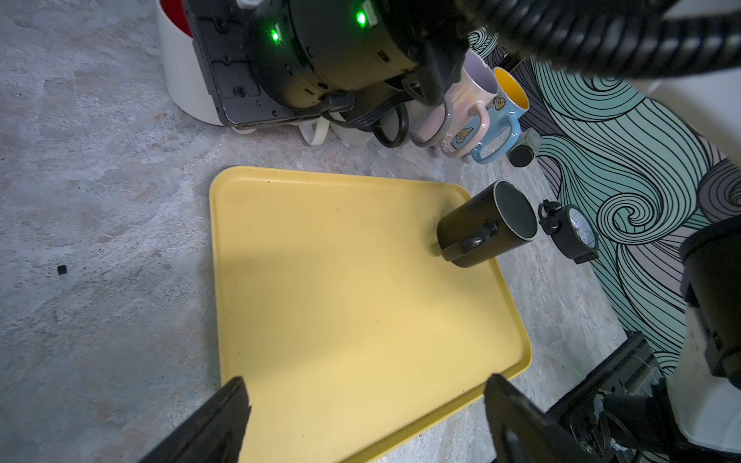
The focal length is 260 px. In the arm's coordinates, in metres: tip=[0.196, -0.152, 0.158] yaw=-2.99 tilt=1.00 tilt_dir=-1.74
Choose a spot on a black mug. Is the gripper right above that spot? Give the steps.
Black mug: at (492, 224)
Spot straight below the gripper: (280, 383)
Gap right in the image: about 0.203 m
Gap up in the image: about 0.150 m
Image right, in the arm's axes = (cos(yaw), sin(yaw)) = (cos(-2.99), sin(-2.99)) = (-0.989, -0.151)
Image up, in the arm's axes = (-sin(yaw), cos(yaw)) = (0.151, -0.989)
Move = gap right * image right + gap up * image up = 0.203 * (-0.989, -0.151) + 0.150 * (0.151, -0.989) = (-0.178, -0.179) m
Goal = tip + move = (0.196, -0.152) + (-0.178, -0.179) = (0.018, -0.331) m
Length of the move = sqrt((-0.178)^2 + (-0.179)^2) = 0.252 m
Lined up (within 0.02 m)? 0.252 >= 0.02, so no
